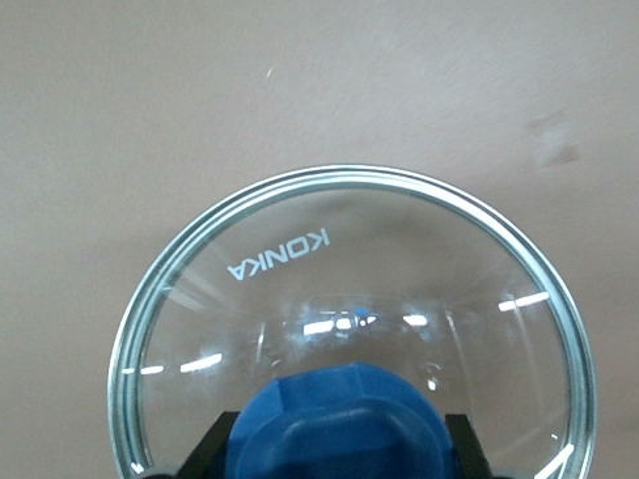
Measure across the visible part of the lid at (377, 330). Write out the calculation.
Real size ≈ 16.7 cm
Edges: (124, 315), (588, 344)
Size in pixels = √((588 - 124)² + (344 - 315)²) = 465 px
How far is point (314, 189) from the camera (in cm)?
18.0
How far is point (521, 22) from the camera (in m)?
0.28
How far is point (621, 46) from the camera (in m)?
0.28
